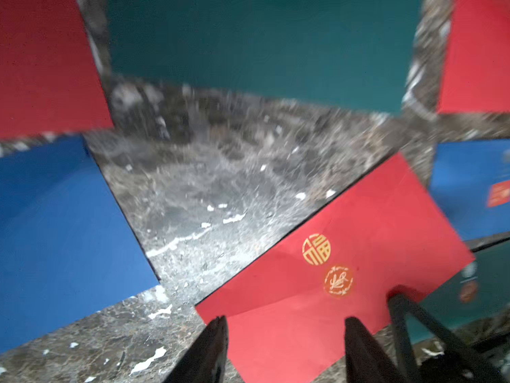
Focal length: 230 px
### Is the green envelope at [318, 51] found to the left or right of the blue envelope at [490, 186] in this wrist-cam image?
left

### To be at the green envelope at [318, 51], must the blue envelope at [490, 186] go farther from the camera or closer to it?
closer

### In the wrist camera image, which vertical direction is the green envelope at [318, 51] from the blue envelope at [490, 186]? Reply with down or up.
up

